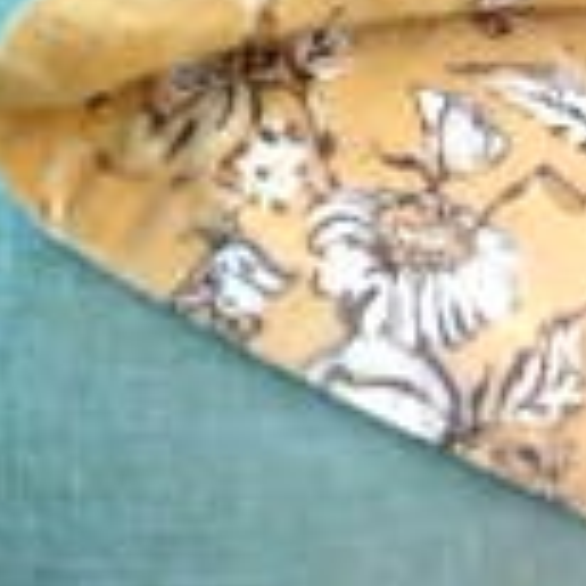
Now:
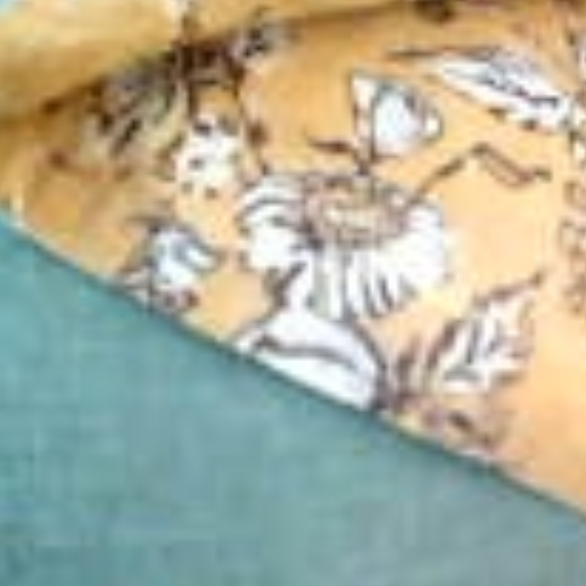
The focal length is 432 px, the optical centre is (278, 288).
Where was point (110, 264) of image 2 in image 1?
[166, 281]
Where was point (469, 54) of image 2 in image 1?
[526, 70]
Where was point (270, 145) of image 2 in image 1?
[338, 157]
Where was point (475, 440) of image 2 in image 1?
[541, 474]
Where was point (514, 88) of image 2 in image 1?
[571, 108]
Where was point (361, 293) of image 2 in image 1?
[435, 320]
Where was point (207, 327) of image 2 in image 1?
[275, 355]
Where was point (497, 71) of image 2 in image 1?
[555, 90]
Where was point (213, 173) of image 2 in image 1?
[280, 185]
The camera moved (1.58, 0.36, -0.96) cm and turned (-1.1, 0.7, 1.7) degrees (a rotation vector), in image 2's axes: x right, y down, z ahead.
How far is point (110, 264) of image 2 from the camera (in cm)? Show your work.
In image 1: (166, 281)
Lens distortion: too large to triangulate
Estimated depth ≈ 10.6 cm
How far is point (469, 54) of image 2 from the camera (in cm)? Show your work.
In image 1: (526, 70)
Lens distortion: too large to triangulate
Estimated depth ≈ 15.0 cm
